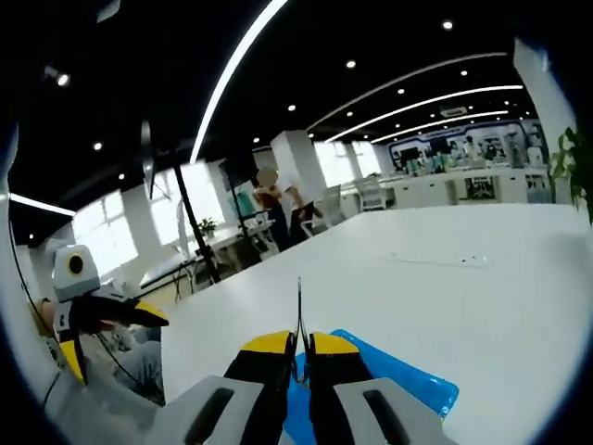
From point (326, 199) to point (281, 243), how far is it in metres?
0.791

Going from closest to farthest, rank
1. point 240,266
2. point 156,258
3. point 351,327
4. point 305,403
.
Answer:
point 305,403 < point 351,327 < point 240,266 < point 156,258

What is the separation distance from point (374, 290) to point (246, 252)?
7.928ft

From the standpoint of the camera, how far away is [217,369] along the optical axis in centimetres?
24.7

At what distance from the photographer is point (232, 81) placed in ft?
5.942

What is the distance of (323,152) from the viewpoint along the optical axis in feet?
15.315

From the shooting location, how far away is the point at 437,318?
0.224 m

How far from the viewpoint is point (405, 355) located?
191mm

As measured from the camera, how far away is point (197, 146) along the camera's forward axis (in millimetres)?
2874

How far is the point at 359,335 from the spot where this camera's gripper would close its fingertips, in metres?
0.185

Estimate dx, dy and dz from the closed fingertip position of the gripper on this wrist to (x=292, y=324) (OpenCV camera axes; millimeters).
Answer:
(-16, 101, 209)

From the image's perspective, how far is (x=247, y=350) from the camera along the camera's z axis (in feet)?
0.245

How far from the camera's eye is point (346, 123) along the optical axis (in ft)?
13.734

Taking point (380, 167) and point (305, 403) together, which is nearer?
point (305, 403)

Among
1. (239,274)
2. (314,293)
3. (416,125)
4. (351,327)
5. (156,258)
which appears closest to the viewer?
(351,327)

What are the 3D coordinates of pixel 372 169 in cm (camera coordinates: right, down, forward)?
(201.9, -184.1, 486.0)

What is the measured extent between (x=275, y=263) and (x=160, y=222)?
373.4 centimetres

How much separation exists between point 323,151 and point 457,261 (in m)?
4.887

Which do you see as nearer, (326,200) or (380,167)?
(326,200)

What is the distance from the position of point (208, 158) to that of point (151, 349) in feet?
13.895

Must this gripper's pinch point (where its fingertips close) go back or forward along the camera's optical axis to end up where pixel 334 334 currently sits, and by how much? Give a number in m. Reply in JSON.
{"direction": "forward", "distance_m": 0.090}

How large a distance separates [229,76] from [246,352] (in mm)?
2159

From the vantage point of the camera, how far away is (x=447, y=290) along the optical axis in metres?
0.270

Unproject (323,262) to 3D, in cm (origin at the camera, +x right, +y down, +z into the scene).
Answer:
(7.6, 8.0, 59.2)

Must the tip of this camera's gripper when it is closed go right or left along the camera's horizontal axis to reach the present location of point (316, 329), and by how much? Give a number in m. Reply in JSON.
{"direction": "right", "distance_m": 0.025}

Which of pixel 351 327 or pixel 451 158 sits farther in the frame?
pixel 451 158

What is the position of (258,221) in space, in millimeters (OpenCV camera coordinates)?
(-483, -182, 2270)
